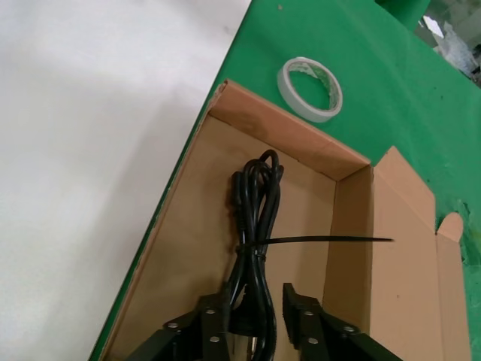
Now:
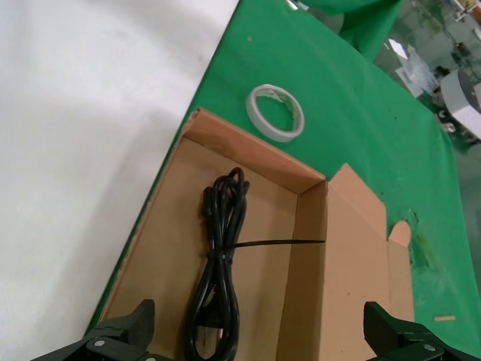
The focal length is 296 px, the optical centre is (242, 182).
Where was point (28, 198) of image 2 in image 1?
[34, 183]
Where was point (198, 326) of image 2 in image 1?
[228, 333]
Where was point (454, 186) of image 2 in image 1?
out of view
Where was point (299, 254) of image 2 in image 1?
[339, 250]
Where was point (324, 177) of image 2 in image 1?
[369, 161]
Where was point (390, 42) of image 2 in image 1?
[425, 20]
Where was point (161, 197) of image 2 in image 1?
[184, 183]
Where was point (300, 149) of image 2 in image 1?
[338, 130]
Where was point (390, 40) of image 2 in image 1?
[425, 18]
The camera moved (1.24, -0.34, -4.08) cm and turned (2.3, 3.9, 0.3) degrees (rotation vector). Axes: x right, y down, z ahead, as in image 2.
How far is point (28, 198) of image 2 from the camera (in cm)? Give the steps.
Same point in image 1: (34, 183)
Lens distortion: small
With the camera's turn undone = (34, 183) rotated by (-2.3, -3.9, -0.3) degrees = (2, 196)
Parallax in x = 2 - 28 = -26 px
Pixels from centre = 2 - 242 = -240 px
Depth = (focal length * move right - pixels from centre * move ahead) / parallax = (296 * 1.24 - (-240) * (-4.08)) / (-26) = (367.04 - 979.2) / (-26) = -612.16 / (-26) = 23.5 cm
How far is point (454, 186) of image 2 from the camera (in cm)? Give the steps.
Same point in image 1: out of view, so can't triangulate
Estimated depth ~ 63.7 cm
